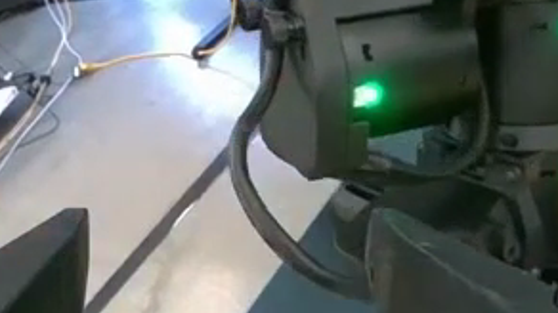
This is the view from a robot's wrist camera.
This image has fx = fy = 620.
From the camera's viewpoint, the farther of the surface at (67,304) and the surface at (272,138) is the surface at (272,138).
Measured from the camera, the surface at (163,199) is 88.8 inches away.
In this image, the depth of the surface at (478,79) is roughly 9.9 inches.
In camera coordinates, the surface at (457,256) has a depth of 3.5 inches.
The camera sees the surface at (142,109) at a depth of 113.3 inches.
The surface at (163,199) lies at a distance from the surface at (478,79) of about 81.7 inches.
